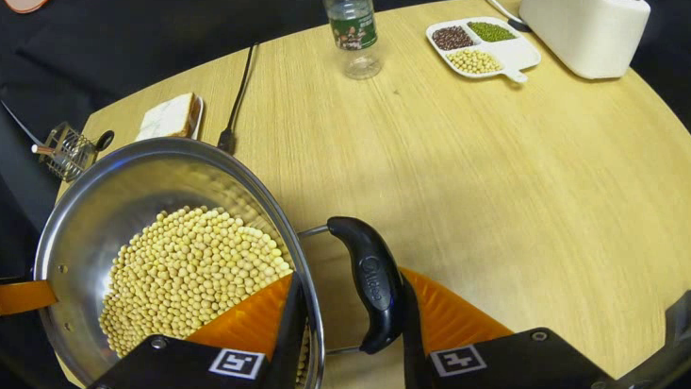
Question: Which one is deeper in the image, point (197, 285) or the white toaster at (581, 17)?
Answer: The white toaster at (581, 17)

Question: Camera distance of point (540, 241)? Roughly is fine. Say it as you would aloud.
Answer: Twenty-five centimetres

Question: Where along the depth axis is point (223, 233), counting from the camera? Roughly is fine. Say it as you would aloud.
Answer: Twenty-one centimetres

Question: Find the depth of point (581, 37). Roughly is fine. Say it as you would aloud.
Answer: Twenty-six centimetres

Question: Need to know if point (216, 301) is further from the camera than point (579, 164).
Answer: No

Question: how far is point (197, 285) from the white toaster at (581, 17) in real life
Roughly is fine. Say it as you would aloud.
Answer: Fifty-four centimetres

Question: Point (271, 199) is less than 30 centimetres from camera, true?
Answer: Yes

